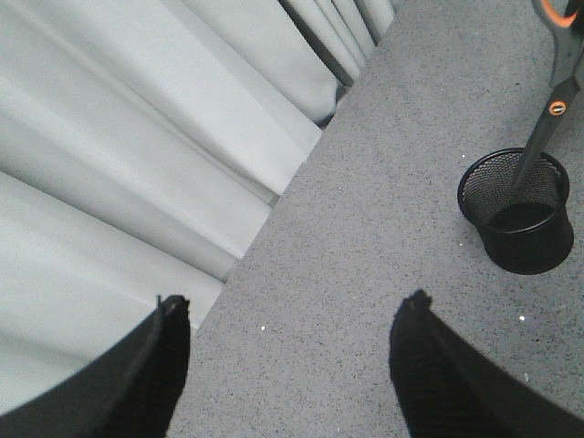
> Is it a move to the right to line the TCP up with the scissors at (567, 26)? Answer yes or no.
Yes.
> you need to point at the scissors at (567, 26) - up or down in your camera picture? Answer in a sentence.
For pointing at the scissors at (567, 26), the required shift in the wrist image is up.
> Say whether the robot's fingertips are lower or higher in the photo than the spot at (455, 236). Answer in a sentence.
The robot's fingertips are lower in the photo.
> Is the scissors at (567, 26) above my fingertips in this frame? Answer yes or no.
Yes.
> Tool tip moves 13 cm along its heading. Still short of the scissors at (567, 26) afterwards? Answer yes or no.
Yes.
